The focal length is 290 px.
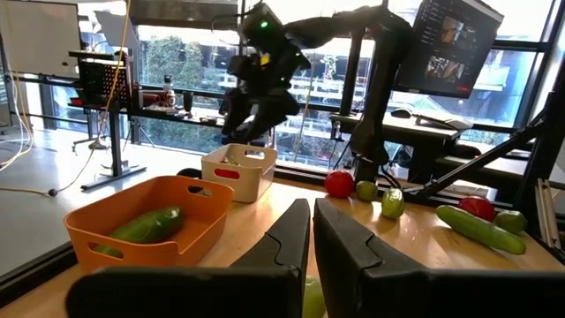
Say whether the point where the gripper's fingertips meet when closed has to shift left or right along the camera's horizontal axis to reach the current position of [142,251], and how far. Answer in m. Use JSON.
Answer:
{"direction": "left", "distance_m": 0.159}

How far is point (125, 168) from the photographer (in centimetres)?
333.7

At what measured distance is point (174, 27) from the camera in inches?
124.39

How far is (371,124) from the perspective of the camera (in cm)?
68.7

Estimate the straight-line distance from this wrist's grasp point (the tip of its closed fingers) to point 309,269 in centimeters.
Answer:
33.2

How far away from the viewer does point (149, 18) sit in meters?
3.167

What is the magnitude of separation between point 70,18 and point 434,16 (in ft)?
13.267

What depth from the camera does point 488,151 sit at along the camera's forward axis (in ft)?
2.218

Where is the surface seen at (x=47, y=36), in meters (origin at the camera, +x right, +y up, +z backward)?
(-2.880, 1.524, -3.427)

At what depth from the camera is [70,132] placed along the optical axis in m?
3.863

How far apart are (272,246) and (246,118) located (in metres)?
0.518

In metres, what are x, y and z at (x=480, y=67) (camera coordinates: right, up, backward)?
(0.861, 0.417, -1.244)

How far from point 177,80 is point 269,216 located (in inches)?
125.10

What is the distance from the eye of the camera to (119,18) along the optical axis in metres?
3.290

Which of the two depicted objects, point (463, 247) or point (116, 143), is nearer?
point (463, 247)

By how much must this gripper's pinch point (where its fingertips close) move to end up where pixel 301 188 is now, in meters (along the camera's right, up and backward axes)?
(0.032, -0.048, -0.624)

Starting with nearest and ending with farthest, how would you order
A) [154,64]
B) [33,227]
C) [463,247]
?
[463,247]
[33,227]
[154,64]

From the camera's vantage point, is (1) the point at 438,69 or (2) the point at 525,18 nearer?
(1) the point at 438,69

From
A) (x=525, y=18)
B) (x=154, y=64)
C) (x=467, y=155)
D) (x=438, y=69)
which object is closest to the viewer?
(x=467, y=155)

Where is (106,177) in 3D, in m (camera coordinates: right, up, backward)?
(-1.911, -0.166, -3.036)

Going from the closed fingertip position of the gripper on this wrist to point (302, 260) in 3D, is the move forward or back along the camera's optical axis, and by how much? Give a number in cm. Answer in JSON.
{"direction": "back", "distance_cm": 4.4}

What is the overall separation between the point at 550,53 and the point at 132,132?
4.490 m

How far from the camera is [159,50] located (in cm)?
326.5

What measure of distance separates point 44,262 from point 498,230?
0.700 meters

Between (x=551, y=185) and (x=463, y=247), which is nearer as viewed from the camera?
(x=463, y=247)

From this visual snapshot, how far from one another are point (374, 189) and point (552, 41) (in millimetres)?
3033

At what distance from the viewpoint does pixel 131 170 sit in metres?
3.267
